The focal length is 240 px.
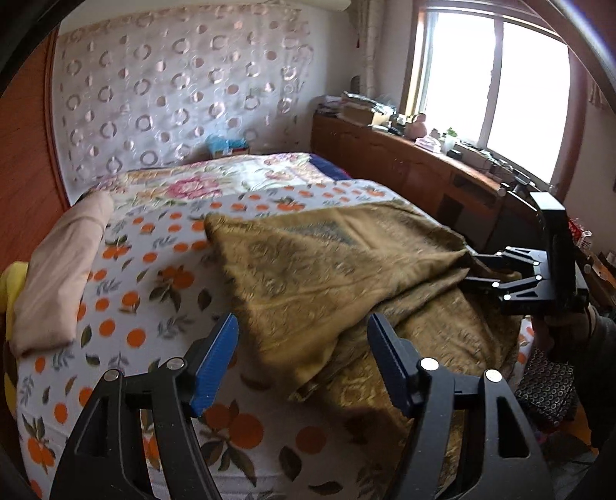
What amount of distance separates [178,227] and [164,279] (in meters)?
0.099

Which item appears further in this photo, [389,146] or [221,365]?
[389,146]

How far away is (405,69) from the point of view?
1.348m

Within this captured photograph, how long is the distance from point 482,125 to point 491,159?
291 millimetres

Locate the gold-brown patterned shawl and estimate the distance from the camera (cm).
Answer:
(346, 269), 21.5 cm

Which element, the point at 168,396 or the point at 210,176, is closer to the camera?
the point at 168,396

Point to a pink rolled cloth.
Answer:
[57, 269]

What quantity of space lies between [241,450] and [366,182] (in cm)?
50.5

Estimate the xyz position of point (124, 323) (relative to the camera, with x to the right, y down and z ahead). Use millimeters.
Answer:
(-165, 60, 171)

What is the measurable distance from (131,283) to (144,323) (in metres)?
0.061

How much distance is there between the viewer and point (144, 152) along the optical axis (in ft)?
4.756

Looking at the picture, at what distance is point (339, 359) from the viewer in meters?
0.147

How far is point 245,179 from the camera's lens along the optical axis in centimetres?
106.0

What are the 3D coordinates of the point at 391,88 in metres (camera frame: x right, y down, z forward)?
(0.775, -1.474, 1.548)

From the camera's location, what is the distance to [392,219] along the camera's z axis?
0.365 m

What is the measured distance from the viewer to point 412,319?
0.174 meters

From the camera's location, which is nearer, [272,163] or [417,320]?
[417,320]

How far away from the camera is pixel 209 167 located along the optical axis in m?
1.154

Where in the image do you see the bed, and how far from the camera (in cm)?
[161,292], 20.9 cm

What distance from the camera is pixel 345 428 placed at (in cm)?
13.7
